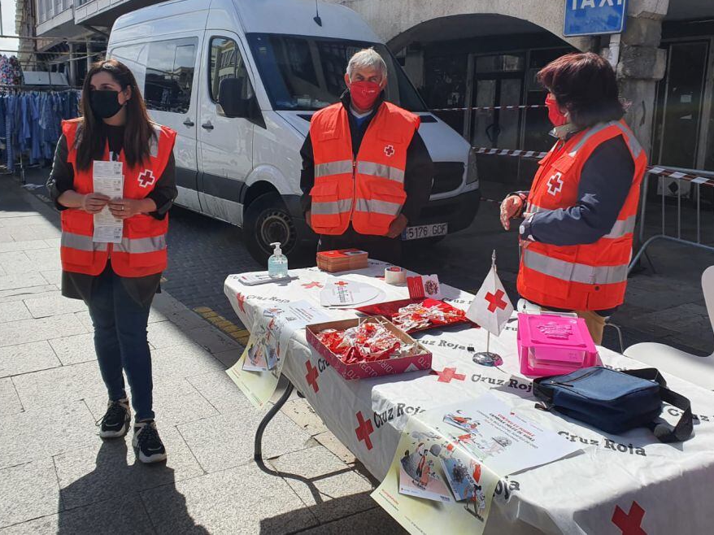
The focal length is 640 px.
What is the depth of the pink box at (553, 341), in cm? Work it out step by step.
Edges: (517, 345), (596, 346)
Actual span ≈ 25.8 cm
Apparent span = √((596 - 517)² + (346 - 345)²) = 79 px
Distance = focal length × actual span / apparent span = 640 × 25.8 / 79 = 209.0 cm
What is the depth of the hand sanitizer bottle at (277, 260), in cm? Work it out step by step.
Edges: (277, 242), (277, 279)
Actual span ≈ 19.0 cm
Apparent span = 279 - 242 = 37 px
Distance = focal length × actual span / apparent span = 640 × 19.0 / 37 = 328.6 cm
